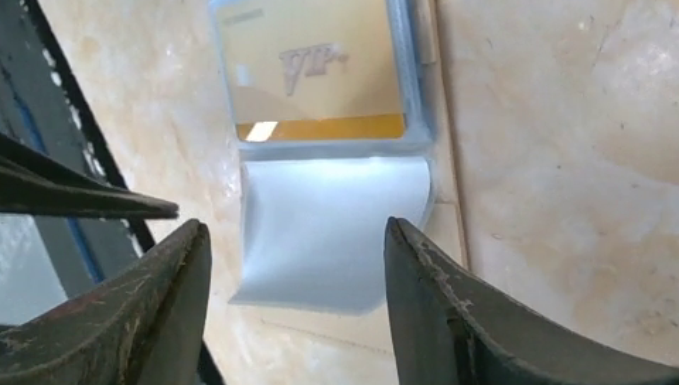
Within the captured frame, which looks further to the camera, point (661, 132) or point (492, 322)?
point (661, 132)

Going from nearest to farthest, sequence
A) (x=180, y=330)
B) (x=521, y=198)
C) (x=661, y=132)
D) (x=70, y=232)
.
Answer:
(x=180, y=330)
(x=661, y=132)
(x=521, y=198)
(x=70, y=232)

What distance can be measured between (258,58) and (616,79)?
0.124m

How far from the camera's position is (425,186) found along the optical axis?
7.71 inches

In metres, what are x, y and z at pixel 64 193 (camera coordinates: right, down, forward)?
(-0.080, 0.000, 0.173)

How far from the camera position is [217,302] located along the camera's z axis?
0.304 meters

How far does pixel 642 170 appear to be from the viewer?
15.4cm

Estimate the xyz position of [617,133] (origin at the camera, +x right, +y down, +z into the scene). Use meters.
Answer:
(0.070, -0.015, 0.155)

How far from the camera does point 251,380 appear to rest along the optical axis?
0.298m

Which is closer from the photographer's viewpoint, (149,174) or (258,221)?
(258,221)

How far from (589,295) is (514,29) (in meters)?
0.076

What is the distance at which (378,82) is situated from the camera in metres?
0.188

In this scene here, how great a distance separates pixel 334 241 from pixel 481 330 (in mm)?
140

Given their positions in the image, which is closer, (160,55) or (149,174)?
(160,55)

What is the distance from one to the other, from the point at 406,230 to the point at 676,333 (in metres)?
0.077

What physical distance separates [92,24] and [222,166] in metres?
0.132

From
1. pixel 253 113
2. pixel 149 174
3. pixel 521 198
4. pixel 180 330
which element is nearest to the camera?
pixel 180 330

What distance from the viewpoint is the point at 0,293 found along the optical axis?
1.764 ft

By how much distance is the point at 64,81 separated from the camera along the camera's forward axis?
375mm

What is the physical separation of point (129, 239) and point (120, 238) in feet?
0.035

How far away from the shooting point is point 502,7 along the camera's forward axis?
16.8 centimetres

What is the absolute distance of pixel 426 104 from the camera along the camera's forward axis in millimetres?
189

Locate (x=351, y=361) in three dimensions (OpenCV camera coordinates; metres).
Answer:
(0.004, 0.066, 0.245)
